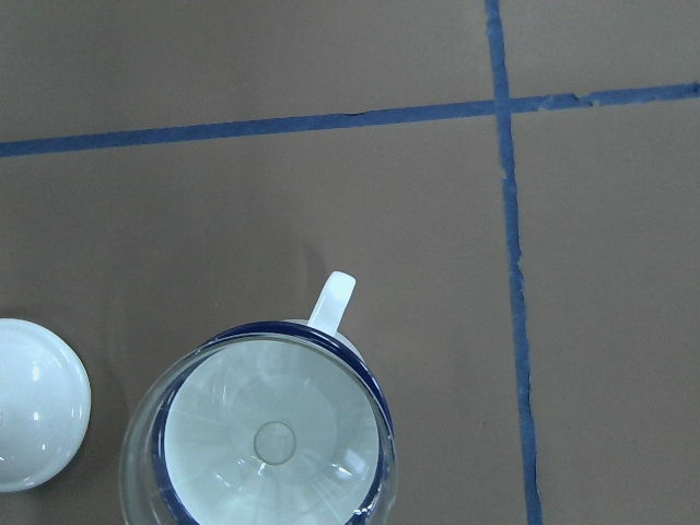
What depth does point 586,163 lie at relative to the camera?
33.1 centimetres

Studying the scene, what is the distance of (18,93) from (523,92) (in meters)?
0.34

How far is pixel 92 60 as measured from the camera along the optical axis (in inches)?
13.27

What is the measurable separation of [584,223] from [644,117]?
8.0 cm

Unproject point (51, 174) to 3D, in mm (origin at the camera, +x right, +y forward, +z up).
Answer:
(-198, 336, 60)

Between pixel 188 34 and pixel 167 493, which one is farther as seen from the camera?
pixel 188 34

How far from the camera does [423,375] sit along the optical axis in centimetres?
33.0

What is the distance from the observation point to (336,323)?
0.26 meters

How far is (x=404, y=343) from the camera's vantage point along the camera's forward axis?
1.085 ft

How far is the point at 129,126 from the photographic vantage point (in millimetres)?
336

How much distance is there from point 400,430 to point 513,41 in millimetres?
265

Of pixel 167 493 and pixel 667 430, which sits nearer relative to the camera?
pixel 167 493

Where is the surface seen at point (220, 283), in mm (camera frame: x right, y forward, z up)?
(-85, 333, -13)

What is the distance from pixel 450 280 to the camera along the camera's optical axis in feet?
1.09

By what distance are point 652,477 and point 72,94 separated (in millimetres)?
455

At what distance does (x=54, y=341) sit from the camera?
32.5 cm

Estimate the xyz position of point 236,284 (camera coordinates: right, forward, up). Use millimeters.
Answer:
(-74, 333, -13)

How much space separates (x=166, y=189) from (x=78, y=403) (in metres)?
0.15

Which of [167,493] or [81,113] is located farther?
[81,113]

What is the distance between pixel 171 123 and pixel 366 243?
0.15 metres

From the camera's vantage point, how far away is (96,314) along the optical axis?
0.34 meters
